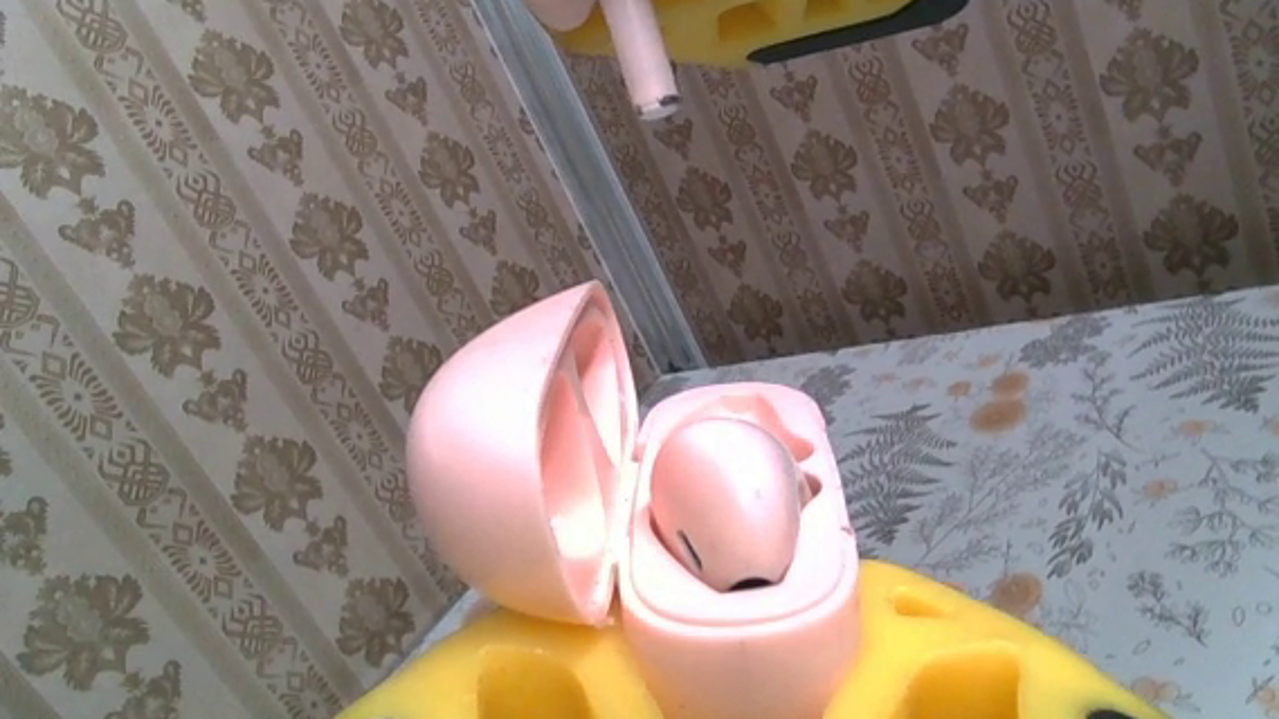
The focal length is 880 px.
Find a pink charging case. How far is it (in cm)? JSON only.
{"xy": [531, 450], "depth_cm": 6.4}
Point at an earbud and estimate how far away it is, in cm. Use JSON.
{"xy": [727, 486], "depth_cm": 6.9}
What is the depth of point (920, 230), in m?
0.804
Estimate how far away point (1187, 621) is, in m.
0.406
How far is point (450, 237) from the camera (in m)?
0.801
